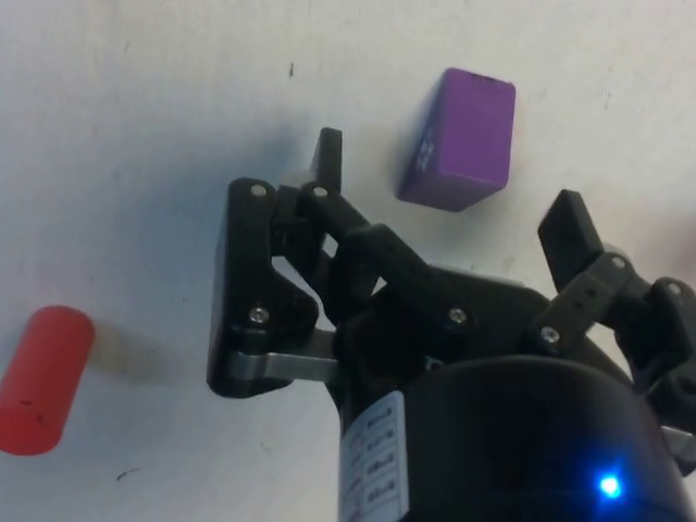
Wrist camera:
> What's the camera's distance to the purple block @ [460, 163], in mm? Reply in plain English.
The distance from the camera to the purple block @ [460, 163] is 242 mm.
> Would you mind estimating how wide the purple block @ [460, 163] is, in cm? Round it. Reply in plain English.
The purple block @ [460, 163] measures 3 cm across.
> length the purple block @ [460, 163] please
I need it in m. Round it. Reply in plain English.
Judging from the image, the purple block @ [460, 163] is about 0.06 m long.
